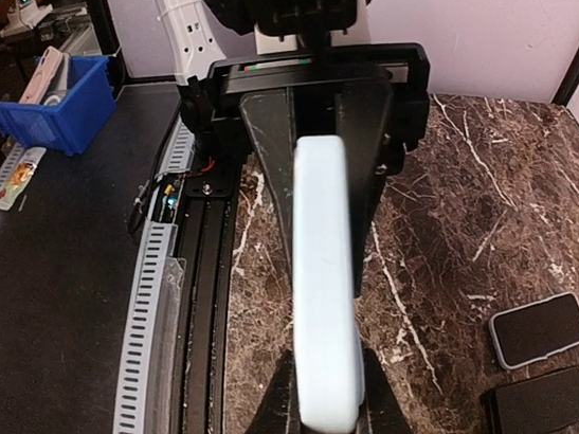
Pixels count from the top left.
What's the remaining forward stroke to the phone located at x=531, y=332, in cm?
20.2
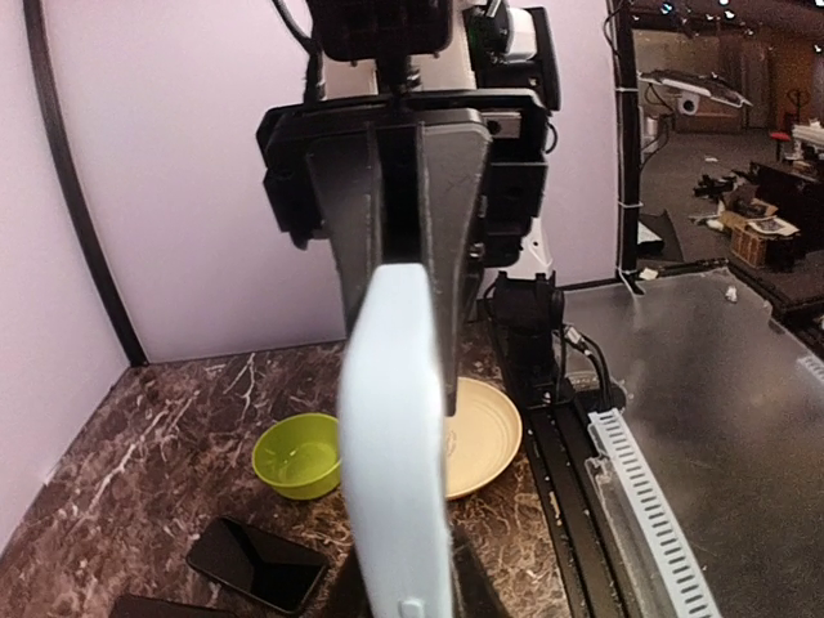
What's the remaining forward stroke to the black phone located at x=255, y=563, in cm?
17.6
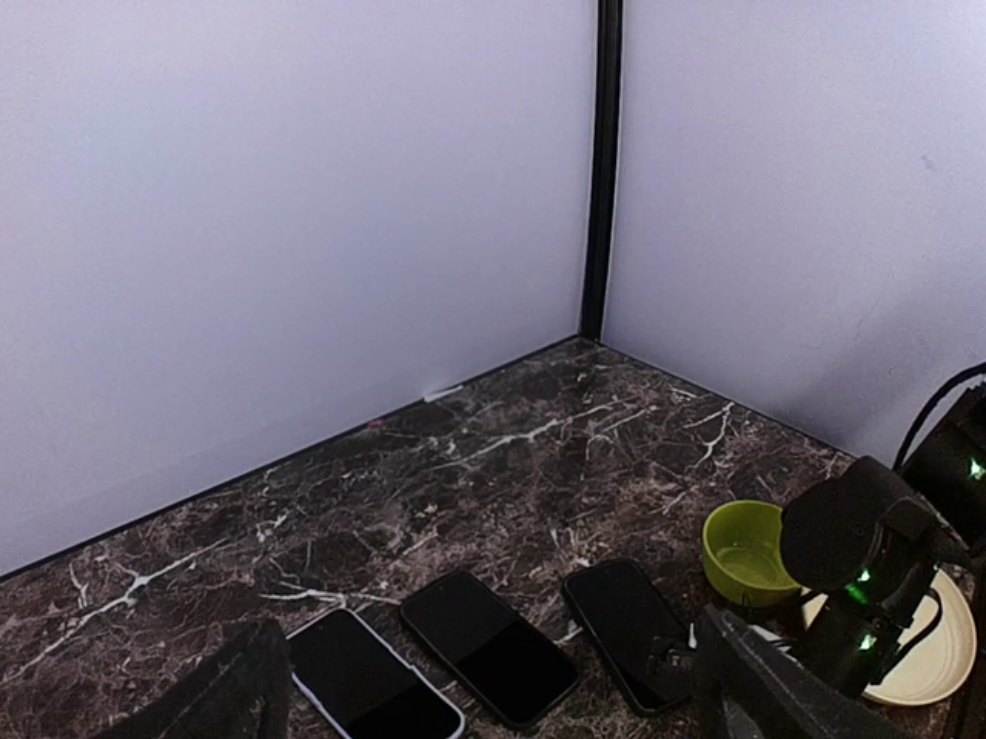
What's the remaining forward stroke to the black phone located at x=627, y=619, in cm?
21.3
